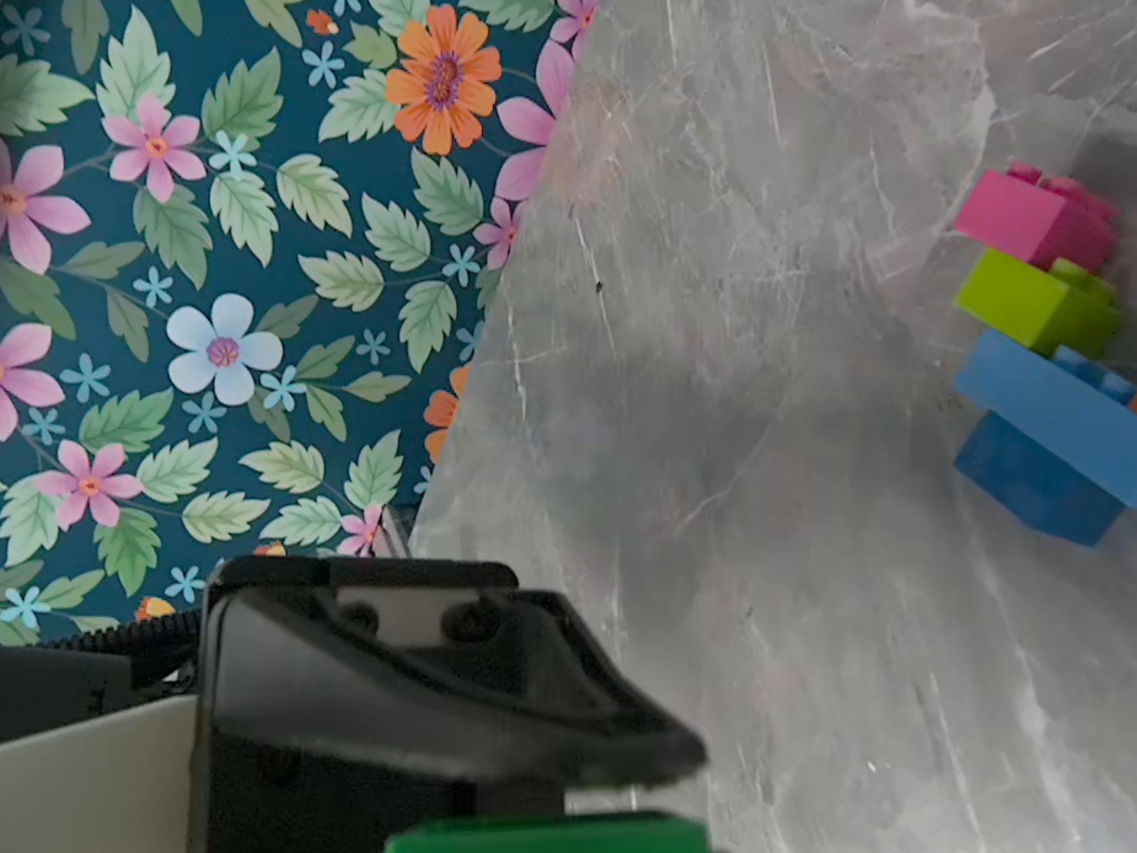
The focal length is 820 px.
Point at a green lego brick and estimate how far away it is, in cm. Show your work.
Position in the image: (1052, 307)
Edge pixels: (1019, 342), (1066, 261)
Apparent span = sqrt((1066 - 1019)**2 + (342 - 261)**2) = 94 px
True span ~ 2.7 cm
Distance = focal length * true span / apparent span = 820 * 2.7 / 94 = 23.6 cm
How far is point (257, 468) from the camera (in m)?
0.725
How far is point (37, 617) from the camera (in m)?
0.719
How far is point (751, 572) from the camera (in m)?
0.358
